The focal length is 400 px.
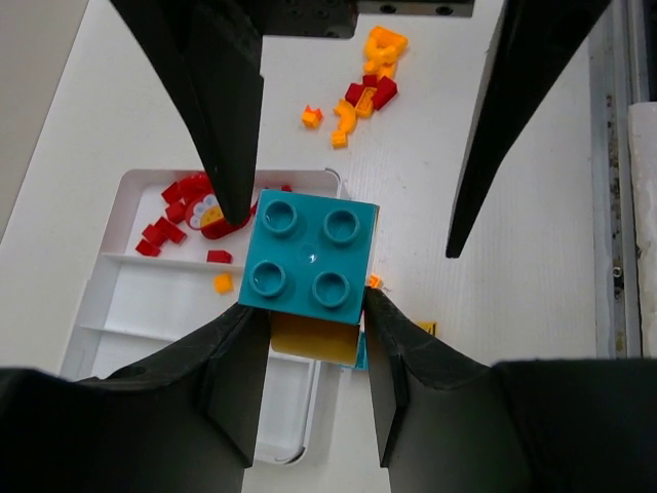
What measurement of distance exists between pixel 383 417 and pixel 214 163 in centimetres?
10.0

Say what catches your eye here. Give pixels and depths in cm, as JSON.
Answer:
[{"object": "teal brick", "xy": [309, 262], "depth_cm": 10.3}, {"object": "white tray", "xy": [98, 309], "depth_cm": 43.8}]

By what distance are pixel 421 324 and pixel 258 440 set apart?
0.606ft

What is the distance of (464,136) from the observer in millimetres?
415

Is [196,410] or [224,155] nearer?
[196,410]

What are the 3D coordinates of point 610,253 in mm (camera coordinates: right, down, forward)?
(249, 1, 355)

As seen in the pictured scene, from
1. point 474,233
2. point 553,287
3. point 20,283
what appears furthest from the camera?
point 20,283

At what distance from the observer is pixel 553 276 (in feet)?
1.18

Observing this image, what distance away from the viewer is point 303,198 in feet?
0.35

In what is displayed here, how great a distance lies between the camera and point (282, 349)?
0.14 m

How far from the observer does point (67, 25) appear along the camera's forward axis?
0.59m

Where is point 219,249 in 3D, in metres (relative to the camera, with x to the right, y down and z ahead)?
(-0.123, -0.003, 0.440)

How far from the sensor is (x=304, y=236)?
4.12 inches

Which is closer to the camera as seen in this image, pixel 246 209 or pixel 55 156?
pixel 246 209

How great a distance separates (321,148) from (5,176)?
1.394 feet

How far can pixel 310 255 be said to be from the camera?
104 mm

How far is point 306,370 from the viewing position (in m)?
0.38
